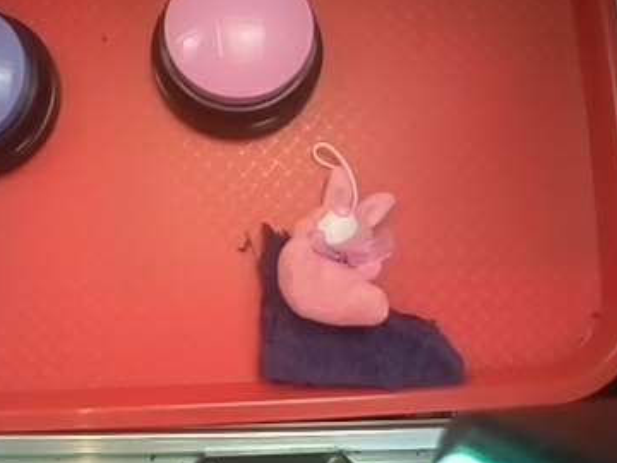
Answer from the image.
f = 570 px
Query: Taking depth into account, what's the distance between the pink button at (x=237, y=42) and the spot at (x=477, y=206)? Reply in plain English.
Result: Best guess: 15.1 cm.
Query: red tray visible? Reply YES or NO.
Result: YES
Query: How far away does the spot at (x=350, y=297) sit from the point where this was shot? Reply in plain English.
Result: Roughly 25.7 cm.
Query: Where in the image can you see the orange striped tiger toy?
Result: I can't answer that: there isn't an orange striped tiger toy in the photo.
Query: Find a dark blue cloth. Give the pixel, then the depth in cm.
Result: (x=355, y=345), 27.5 cm
Query: From where this photo was taken, how far away is the spot at (x=113, y=108)? Reply in plain English.
Result: Approximately 29.3 cm.
Query: distance camera the pink plush toy
Reply in plain English.
Result: Estimated at 26.6 cm.
